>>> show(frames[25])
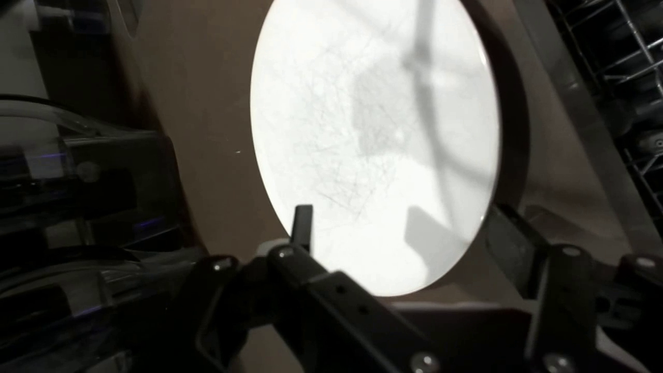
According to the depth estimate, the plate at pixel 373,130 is 232 millimetres from the camera.
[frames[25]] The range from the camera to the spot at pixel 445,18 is 177 millimetres.
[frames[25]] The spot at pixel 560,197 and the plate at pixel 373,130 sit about 107 millimetres from each other.
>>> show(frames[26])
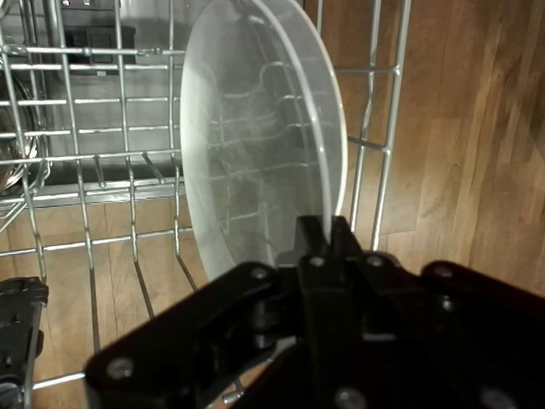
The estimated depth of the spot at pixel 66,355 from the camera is 1050 millimetres.
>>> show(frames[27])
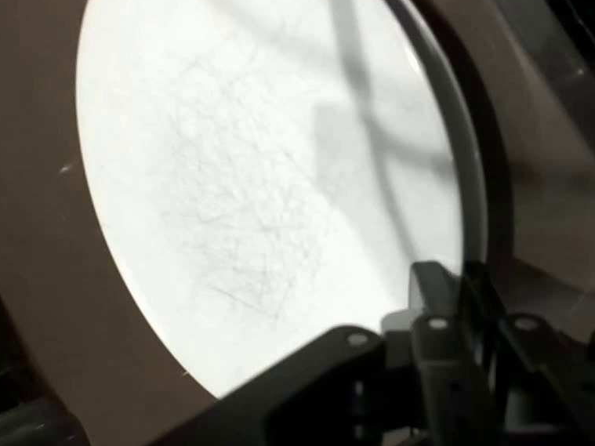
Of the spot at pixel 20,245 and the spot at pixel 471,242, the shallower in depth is the spot at pixel 471,242.
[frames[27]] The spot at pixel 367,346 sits 116 millimetres from the camera.
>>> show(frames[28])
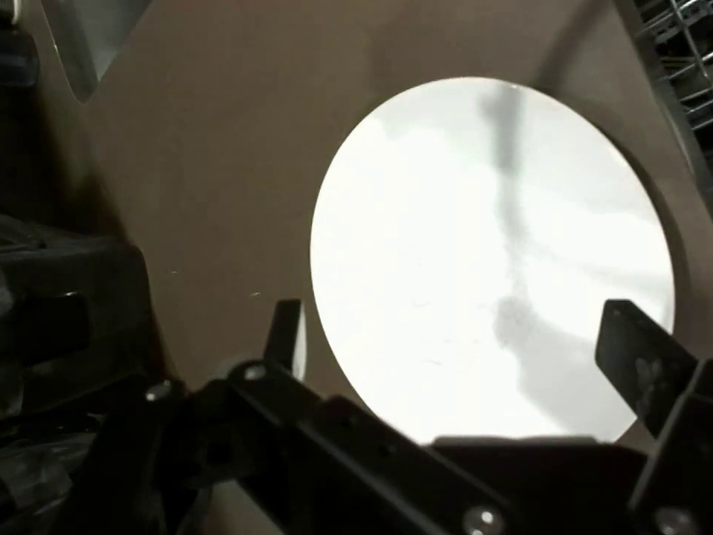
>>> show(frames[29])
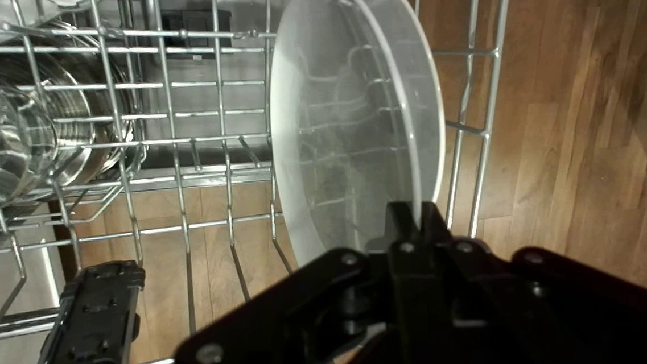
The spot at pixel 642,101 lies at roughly 1276 millimetres from the camera.
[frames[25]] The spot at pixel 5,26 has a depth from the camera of 623 millimetres.
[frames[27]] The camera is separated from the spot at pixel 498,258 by 179 millimetres.
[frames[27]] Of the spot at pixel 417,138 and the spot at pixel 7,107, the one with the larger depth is the spot at pixel 7,107.
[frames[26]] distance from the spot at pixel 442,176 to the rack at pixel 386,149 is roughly 1101 millimetres
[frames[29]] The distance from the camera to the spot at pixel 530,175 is 1244 millimetres.
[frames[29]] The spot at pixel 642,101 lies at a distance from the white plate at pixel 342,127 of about 1439 millimetres.
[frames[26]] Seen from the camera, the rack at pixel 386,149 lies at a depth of 290 millimetres.
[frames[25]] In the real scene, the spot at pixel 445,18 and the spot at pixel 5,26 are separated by 762 millimetres, point to point.
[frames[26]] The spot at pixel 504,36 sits 1216 millimetres from the camera.
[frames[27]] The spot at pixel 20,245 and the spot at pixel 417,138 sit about 370 millimetres from each other.
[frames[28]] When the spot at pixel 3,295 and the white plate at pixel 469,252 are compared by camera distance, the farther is the spot at pixel 3,295.
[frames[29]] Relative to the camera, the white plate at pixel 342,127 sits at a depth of 252 millimetres.
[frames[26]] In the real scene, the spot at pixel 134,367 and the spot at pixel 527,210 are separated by 1663 millimetres, point to point.
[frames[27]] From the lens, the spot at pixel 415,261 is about 179 millimetres away.
